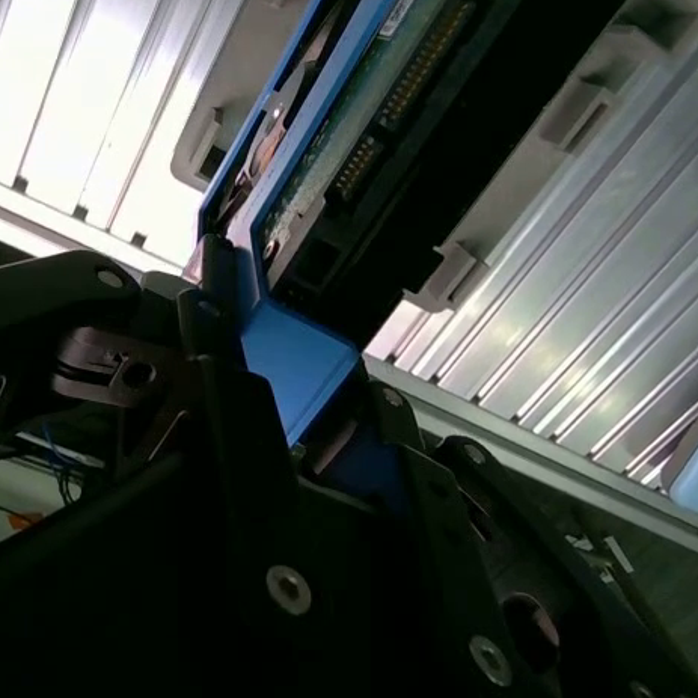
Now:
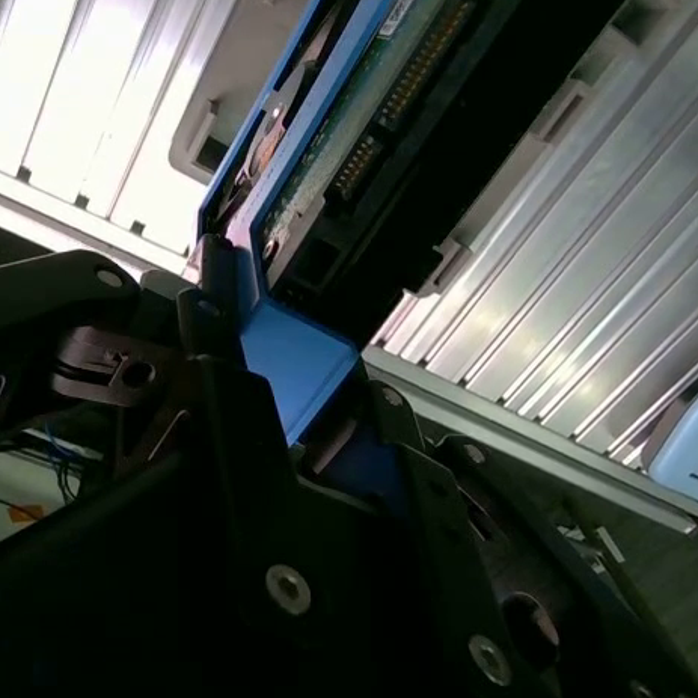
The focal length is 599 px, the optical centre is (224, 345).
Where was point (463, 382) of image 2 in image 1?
[476, 399]
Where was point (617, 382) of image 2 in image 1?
[637, 398]
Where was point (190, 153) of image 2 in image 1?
[193, 163]
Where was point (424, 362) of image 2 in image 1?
[436, 378]
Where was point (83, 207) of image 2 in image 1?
[82, 218]
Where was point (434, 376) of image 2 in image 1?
[446, 392]
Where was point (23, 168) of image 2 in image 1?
[19, 177]
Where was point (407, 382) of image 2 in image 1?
[417, 398]
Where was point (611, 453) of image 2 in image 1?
[629, 472]
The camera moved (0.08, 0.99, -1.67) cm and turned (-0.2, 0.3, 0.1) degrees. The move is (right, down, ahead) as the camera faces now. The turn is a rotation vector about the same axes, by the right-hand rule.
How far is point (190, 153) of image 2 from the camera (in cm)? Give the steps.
Same point in image 1: (193, 163)
Lens distortion: small
Corrected for the turn = (193, 163) rotated by (0.2, -0.3, -0.1) degrees = (189, 161)
Disparity in y = 161 − 153 = 8 px, too small to triangulate
Depth ≈ 35.5 cm
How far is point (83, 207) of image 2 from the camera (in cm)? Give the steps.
Same point in image 1: (82, 218)
Lens distortion: small
Corrected for the turn = (82, 218) rotated by (0.2, -0.3, -0.1) degrees = (78, 216)
Disparity in y = 216 − 207 = 9 px, too small to triangulate
Depth ≈ 39.9 cm
